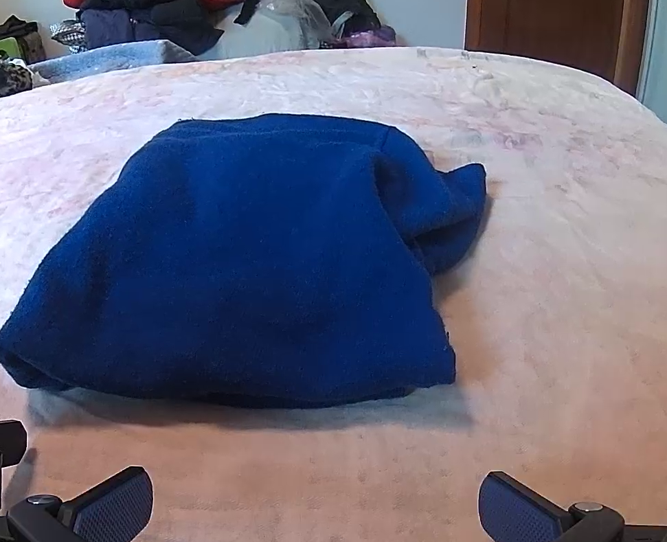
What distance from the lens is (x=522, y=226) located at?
0.312 m

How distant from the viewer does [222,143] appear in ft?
1.072

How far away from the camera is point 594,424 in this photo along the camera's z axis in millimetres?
186

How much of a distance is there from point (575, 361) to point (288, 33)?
1.944 metres

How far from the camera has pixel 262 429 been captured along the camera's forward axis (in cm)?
19.2

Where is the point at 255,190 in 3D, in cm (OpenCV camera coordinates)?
(-4.3, -4.5, 28.2)

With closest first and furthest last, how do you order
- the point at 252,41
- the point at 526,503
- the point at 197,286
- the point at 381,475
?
the point at 526,503 < the point at 381,475 < the point at 197,286 < the point at 252,41

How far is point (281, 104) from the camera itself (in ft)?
1.772

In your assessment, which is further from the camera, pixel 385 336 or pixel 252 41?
pixel 252 41

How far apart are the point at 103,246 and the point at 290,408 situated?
0.127 m

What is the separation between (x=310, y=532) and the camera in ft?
0.508

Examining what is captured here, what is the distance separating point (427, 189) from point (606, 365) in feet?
0.431

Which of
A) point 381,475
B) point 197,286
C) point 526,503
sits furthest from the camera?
point 197,286

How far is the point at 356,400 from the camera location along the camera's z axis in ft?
0.650

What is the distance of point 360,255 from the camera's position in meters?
0.219

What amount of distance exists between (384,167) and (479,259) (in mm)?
74

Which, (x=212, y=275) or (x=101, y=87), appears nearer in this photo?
(x=212, y=275)

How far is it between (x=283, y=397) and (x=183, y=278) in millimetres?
78

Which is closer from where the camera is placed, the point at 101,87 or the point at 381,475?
the point at 381,475

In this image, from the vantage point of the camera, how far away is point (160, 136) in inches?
14.44

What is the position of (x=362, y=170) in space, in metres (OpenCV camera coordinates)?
(0.015, -0.052, 0.262)

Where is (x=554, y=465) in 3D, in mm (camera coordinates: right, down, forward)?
(84, 71, 171)

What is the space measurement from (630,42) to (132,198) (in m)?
1.439
